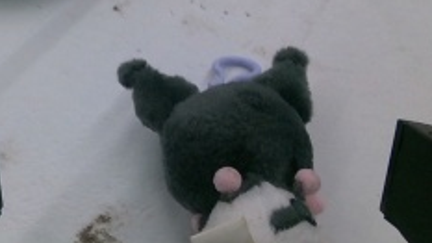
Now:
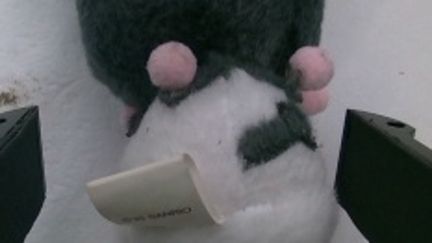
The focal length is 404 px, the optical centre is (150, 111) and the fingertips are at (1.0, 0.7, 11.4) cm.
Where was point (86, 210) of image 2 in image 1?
out of view
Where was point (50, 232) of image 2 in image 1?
out of view
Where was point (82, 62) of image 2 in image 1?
[158, 191]
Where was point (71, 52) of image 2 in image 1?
[149, 187]
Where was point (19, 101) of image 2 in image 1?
[112, 220]
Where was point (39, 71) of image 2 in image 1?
[126, 200]
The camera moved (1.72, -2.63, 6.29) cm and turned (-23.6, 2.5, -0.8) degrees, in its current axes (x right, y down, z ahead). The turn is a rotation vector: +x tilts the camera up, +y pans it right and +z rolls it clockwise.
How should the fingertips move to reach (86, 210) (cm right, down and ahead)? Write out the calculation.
Same point in image 1: out of view, so can't triangulate
Estimated depth ~ 12.9 cm
Right of the camera = (x - centre x) * depth / focal length = (86 - 150) * 12.9 / 404 = -2.0 cm
Down from the camera = (y - centre y) * depth / focal length = (210 - 111) * 12.9 / 404 = 3.2 cm
Offset = (right, down, depth) - fingertips = (-2.0, 3.2, 12.9) - (1.0, 0.7, 11.4) = (-3.0, 2.5, 1.5) cm
Between the fingers? no
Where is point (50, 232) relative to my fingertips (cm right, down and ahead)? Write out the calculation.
Same point in image 1: out of view, so can't triangulate
Estimated depth ~ 12.9 cm
Right of the camera = (x - centre x) * depth / focal length = (50 - 150) * 12.9 / 404 = -3.2 cm
Down from the camera = (y - centre y) * depth / focal length = (232 - 111) * 12.9 / 404 = 3.9 cm
Offset = (right, down, depth) - fingertips = (-3.2, 3.9, 12.9) - (1.0, 0.7, 11.4) = (-4.2, 3.2, 1.5) cm
Between the fingers? no
